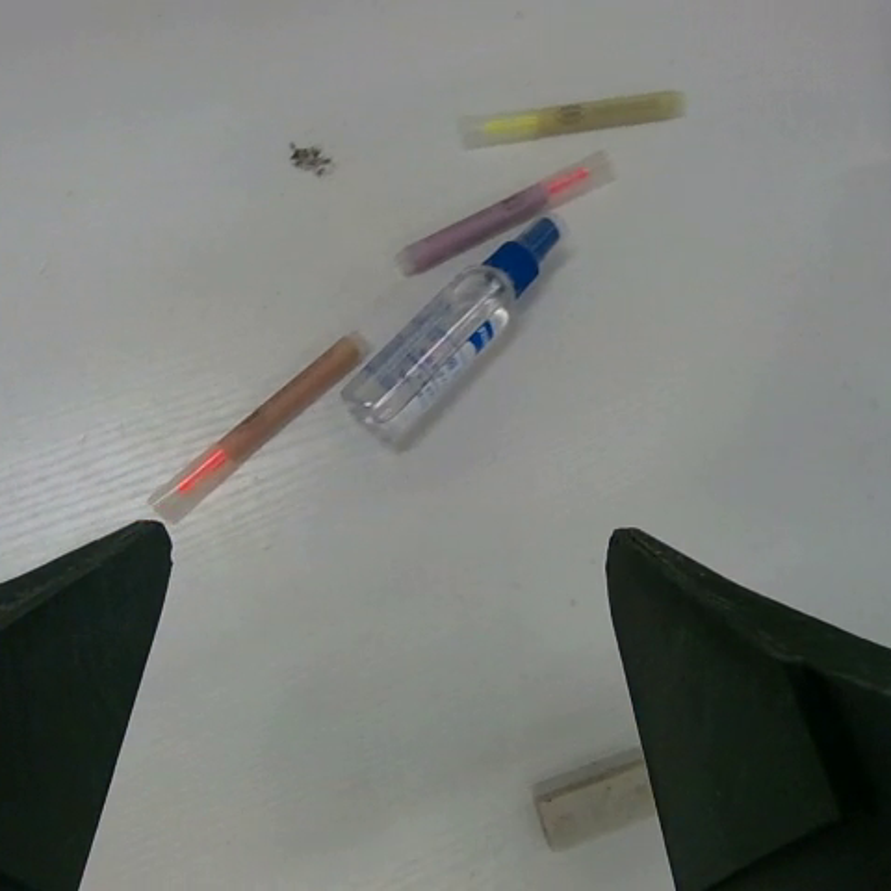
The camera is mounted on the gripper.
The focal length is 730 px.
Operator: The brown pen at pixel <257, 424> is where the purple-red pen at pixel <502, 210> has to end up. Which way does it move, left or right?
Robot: left
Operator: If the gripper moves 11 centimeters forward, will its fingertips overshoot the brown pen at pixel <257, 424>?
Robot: no
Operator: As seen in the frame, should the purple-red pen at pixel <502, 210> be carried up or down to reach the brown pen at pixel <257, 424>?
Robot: down
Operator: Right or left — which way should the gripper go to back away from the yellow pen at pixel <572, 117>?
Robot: left
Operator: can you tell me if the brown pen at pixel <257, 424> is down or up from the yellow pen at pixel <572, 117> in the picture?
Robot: down
